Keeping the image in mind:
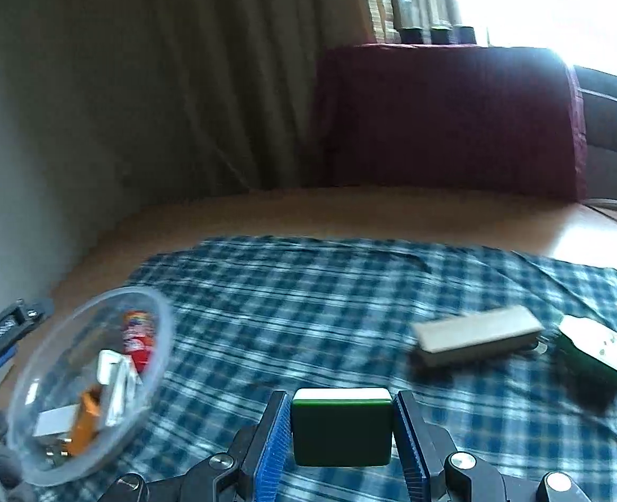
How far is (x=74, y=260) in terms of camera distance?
0.56 meters

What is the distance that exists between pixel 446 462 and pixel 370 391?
0.05 metres

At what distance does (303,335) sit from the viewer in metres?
0.25

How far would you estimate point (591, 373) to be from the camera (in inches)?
5.50

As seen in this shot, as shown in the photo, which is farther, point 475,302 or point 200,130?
point 200,130

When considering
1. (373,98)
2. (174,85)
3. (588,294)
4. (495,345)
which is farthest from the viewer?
(174,85)

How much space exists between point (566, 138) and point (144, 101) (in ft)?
2.75

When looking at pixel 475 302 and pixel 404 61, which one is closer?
pixel 475 302

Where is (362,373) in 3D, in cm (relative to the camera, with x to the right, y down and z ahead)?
(3.5, 8.1, 20.3)

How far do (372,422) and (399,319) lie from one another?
14.6 cm

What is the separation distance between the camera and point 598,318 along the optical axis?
0.18m

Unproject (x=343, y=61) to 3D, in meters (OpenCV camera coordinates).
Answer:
(0.052, -0.344, 0.512)

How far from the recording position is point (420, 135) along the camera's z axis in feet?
1.56

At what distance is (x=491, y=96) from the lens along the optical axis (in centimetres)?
38.5

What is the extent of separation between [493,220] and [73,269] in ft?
2.40

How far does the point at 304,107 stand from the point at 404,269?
46.4 centimetres

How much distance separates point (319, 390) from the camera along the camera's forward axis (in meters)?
0.11

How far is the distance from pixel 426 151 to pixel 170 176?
59.9 centimetres

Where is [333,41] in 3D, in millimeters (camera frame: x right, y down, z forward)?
(33, -404, 525)

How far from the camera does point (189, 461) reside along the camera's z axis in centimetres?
16.8

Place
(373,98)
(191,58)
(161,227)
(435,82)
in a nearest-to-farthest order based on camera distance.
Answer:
1. (435,82)
2. (373,98)
3. (161,227)
4. (191,58)

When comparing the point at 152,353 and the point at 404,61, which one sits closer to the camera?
the point at 152,353

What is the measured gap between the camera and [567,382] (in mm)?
150
